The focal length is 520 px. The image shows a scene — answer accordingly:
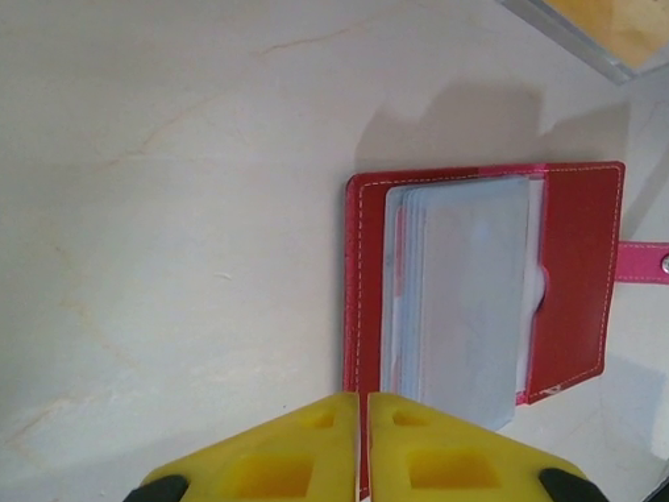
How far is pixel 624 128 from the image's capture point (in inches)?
9.66

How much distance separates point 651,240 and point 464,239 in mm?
190

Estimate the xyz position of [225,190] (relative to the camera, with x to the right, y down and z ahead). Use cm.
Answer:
(-2.6, -1.5, 12.5)

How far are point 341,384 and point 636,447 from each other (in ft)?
0.910

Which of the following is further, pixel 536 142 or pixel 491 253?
pixel 536 142

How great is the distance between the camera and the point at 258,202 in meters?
0.131

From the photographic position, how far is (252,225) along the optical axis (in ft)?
0.430

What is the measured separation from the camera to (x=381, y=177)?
0.150 m

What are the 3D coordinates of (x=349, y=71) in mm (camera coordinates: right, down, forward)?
(4, -49, 140)

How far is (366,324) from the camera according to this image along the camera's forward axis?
0.154 m

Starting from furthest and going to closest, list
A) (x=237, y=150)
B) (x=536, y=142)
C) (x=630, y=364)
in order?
(x=630, y=364) → (x=536, y=142) → (x=237, y=150)

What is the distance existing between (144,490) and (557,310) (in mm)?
197

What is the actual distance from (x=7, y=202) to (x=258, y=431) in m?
0.065

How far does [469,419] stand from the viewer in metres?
0.185

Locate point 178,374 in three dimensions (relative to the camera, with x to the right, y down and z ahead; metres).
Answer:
(-0.037, 0.030, 0.127)

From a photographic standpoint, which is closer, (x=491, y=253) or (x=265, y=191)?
(x=265, y=191)

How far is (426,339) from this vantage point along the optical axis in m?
0.163

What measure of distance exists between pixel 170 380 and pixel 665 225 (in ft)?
0.976

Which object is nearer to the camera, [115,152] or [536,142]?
[115,152]

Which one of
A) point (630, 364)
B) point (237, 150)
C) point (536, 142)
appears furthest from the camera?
point (630, 364)

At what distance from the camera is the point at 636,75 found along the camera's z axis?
24.2 cm

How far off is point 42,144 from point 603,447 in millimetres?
323

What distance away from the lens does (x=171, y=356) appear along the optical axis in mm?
125
